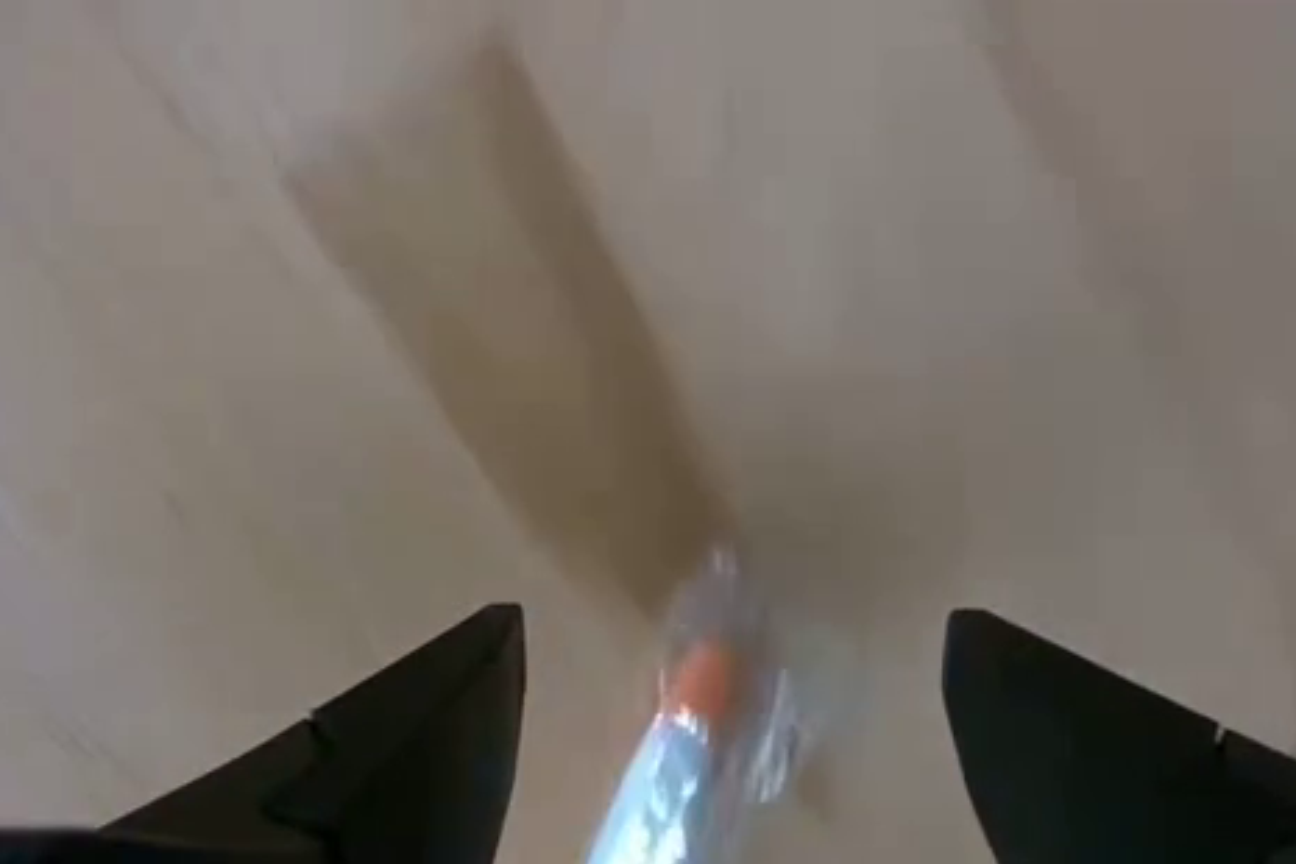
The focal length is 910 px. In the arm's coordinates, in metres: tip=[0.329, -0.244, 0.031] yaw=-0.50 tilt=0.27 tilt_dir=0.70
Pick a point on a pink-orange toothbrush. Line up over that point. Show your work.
Pink-orange toothbrush: pixel (695, 731)
Spot straight below the gripper: (719, 635)
Offset right in the image ≈ -0.004 m
Offset up in the image ≈ -0.011 m
Image right, in the arm's axes = (cos(yaw), sin(yaw)) = (cos(-0.50), sin(-0.50)) = (0.878, -0.479)
Image up, in the arm's axes = (-sin(yaw), cos(yaw)) = (0.479, 0.878)
Move = offset right · image right + offset up · image up = -0.004 · (0.878, -0.479) + (-0.011) · (0.479, 0.878) = (-0.009, -0.008) m
Goal = tip + move = (0.329, -0.244) + (-0.009, -0.008) = (0.320, -0.252) m
Distance to move = √((-0.009)² + (-0.008)²) = 0.012 m
Lined up to begin with (within 0.02 m)? 0.012 < 0.02, so yes
